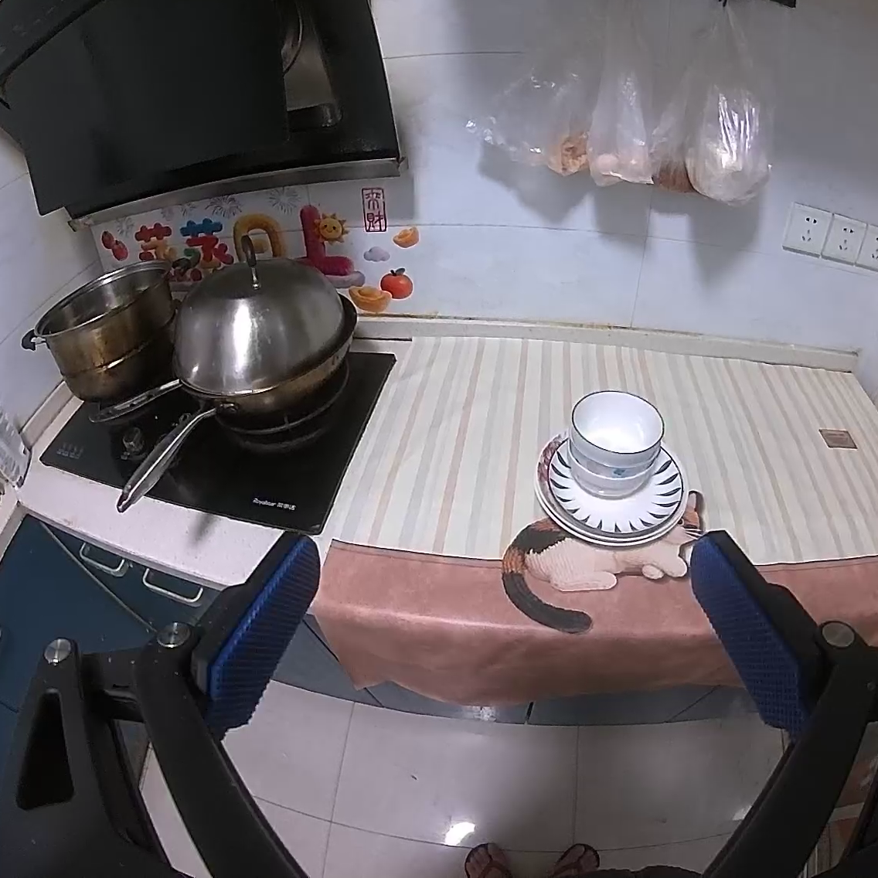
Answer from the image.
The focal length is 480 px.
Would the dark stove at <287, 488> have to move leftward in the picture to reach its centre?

no

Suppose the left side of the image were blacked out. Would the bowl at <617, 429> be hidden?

no

